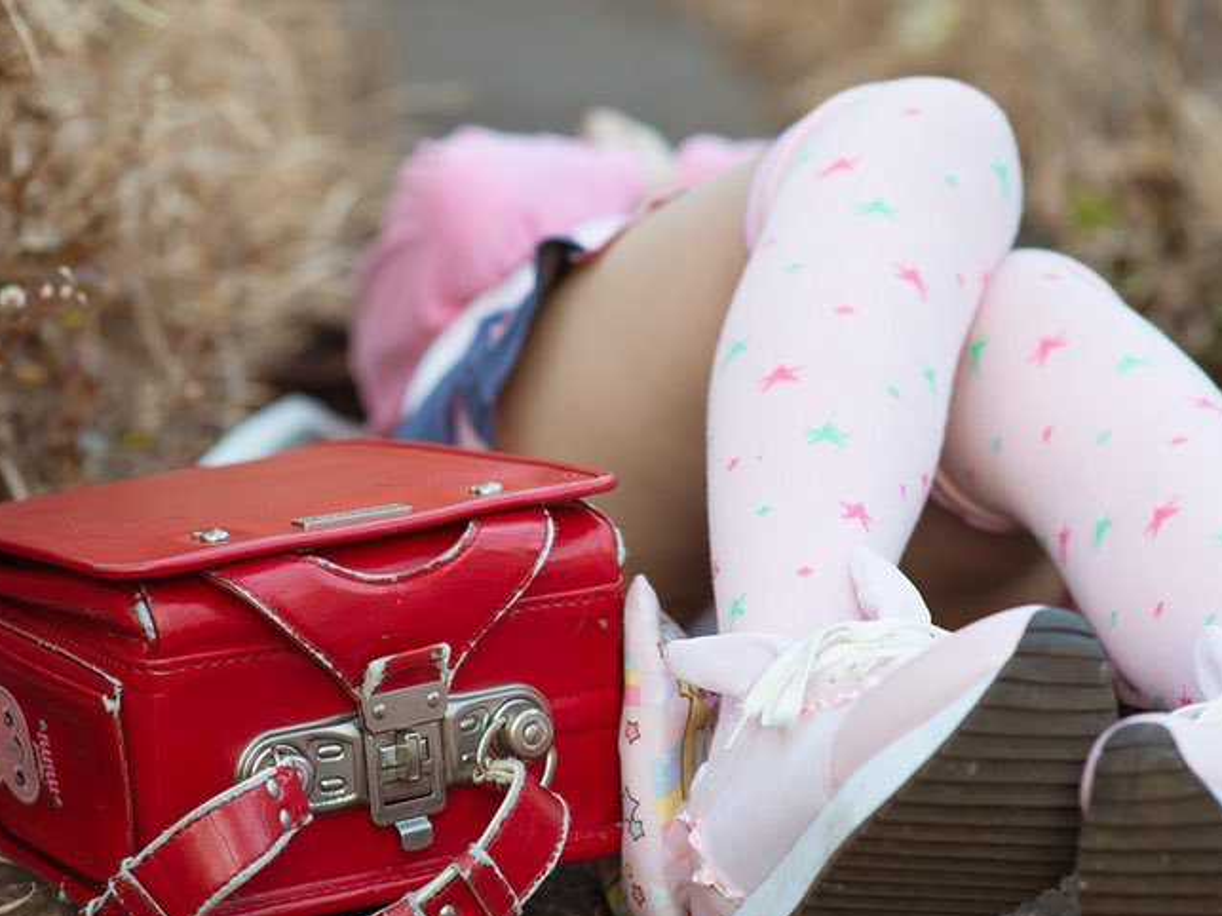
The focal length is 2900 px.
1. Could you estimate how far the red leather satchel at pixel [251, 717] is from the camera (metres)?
0.441
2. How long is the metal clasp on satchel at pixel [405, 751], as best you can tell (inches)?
2.0
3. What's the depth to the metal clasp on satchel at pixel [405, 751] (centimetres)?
45.4
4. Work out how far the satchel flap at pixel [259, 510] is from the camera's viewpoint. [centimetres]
45.6
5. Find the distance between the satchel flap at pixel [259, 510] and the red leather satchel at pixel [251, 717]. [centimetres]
3.6
